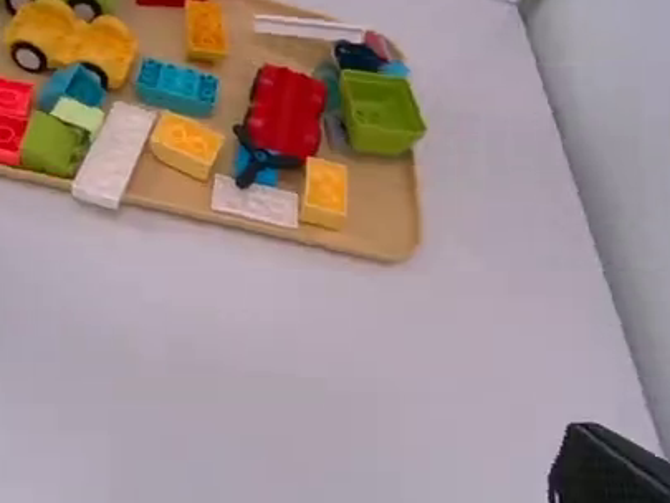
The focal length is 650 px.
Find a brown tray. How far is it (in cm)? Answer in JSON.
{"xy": [382, 230], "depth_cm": 50.8}
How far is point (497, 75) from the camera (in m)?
0.685
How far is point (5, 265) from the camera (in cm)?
40.9
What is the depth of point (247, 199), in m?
0.473
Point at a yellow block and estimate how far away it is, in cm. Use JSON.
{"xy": [184, 144], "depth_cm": 47.9}
